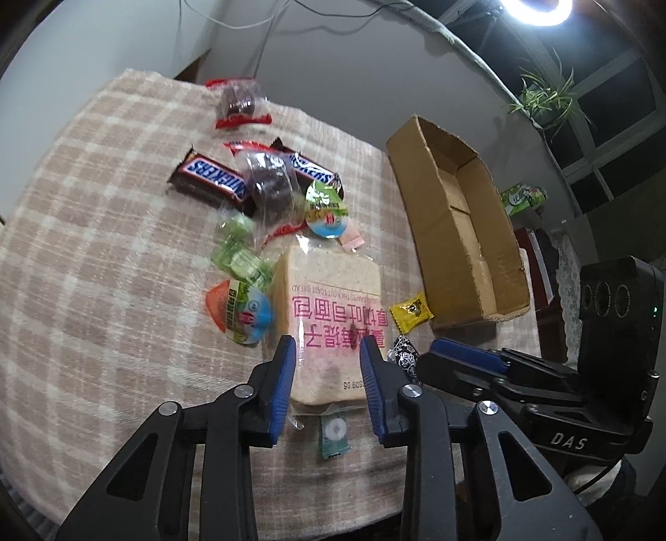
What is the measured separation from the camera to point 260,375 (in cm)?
8.8

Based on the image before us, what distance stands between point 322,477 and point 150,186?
0.845 feet

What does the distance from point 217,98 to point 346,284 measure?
237 millimetres

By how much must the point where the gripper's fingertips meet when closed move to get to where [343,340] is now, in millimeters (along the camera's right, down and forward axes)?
(10, 5, 27)

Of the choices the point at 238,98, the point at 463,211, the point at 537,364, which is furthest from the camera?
the point at 463,211

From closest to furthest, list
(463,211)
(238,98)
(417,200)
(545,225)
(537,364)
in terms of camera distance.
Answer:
(537,364), (238,98), (417,200), (463,211), (545,225)

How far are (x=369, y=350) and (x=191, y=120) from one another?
0.814 ft

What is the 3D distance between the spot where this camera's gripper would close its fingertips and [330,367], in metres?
0.025

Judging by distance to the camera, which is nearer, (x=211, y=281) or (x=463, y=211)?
(x=211, y=281)

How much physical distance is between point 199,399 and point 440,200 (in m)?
0.262

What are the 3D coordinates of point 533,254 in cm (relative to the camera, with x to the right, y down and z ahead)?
(73.8, -7.8, 70.0)

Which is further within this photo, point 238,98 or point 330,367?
point 238,98

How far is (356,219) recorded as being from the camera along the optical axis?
24.1 cm

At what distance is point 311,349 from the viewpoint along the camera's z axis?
0.144 metres

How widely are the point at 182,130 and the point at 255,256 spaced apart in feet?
0.476

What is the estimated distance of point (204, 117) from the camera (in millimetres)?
194

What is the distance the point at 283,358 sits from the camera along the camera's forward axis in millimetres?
99

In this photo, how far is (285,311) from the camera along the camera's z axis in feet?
0.483

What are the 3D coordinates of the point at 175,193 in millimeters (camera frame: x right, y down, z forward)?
(-118, -64, 165)

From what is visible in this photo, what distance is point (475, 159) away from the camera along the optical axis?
33.8cm

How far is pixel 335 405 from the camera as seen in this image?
0.144 m

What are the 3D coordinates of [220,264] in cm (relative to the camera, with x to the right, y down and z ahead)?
(-7.5, -0.8, 16.8)

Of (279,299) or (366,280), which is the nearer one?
(279,299)

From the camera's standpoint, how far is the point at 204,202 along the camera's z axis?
175 mm

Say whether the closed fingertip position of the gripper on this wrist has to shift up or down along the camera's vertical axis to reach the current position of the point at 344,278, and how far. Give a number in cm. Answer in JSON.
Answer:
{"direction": "up", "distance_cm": 3.3}

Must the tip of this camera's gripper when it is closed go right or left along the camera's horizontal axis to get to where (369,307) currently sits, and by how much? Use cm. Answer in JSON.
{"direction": "right", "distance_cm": 2.9}

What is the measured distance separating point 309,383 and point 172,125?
9.64 inches
